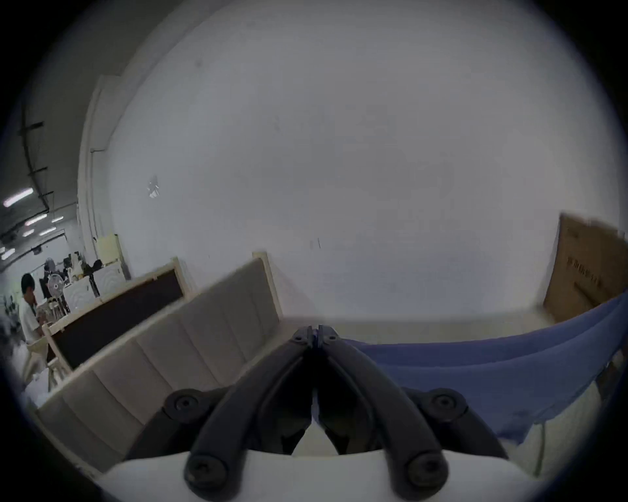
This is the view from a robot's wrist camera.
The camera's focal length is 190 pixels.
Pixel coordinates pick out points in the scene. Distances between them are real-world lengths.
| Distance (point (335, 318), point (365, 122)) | 86.6 centimeters |
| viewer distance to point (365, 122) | 56.4 centimeters |
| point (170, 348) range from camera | 39.4 centimeters |
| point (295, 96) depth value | 59.9 centimeters |
